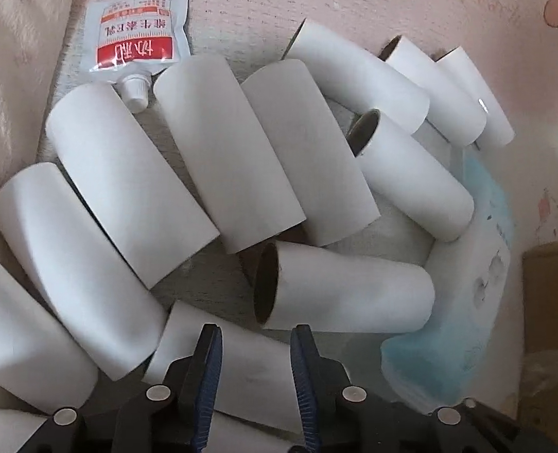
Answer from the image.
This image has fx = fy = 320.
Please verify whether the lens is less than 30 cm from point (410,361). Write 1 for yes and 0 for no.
1
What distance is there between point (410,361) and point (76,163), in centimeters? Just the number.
20.9
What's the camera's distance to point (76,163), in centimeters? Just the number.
11.9
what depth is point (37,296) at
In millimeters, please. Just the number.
107
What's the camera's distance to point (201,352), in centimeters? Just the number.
9.3
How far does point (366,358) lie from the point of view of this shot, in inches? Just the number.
7.5
